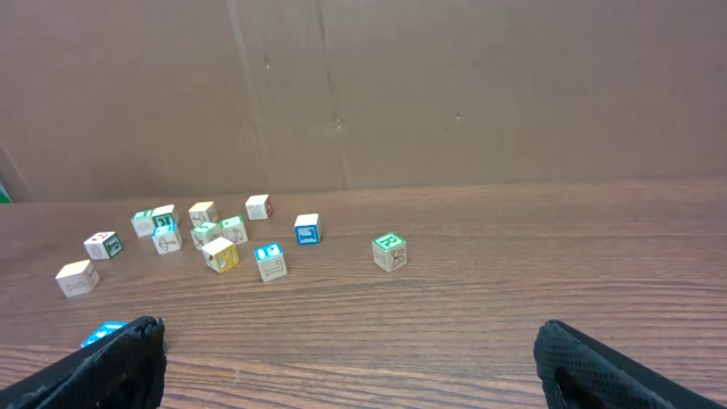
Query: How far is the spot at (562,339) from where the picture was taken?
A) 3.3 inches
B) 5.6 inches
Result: A
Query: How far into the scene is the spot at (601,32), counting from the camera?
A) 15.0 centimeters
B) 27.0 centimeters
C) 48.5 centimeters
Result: C
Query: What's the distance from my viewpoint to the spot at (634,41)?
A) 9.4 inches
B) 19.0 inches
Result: B
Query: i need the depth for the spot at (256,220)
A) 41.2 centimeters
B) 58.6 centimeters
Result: B
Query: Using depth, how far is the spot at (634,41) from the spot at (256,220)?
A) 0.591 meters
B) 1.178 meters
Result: A
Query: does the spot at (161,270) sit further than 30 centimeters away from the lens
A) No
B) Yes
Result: B
